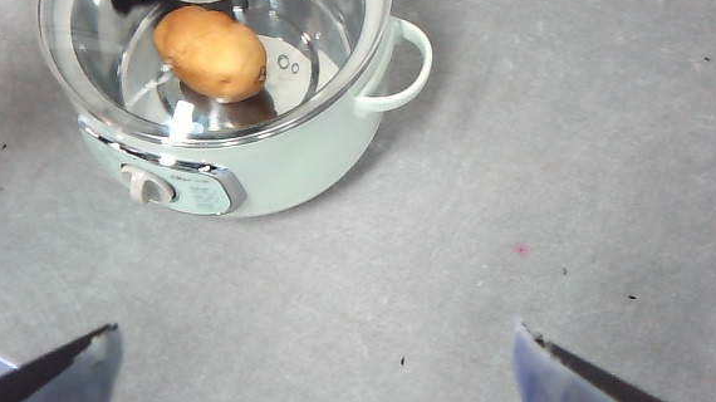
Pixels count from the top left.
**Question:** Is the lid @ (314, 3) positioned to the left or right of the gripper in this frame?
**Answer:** left

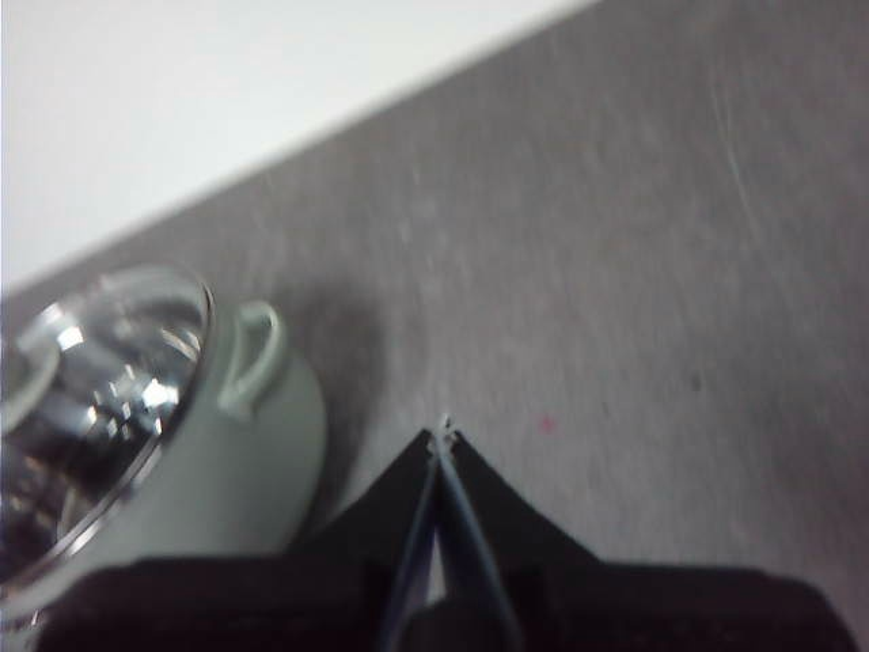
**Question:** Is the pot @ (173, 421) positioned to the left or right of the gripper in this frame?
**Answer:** left

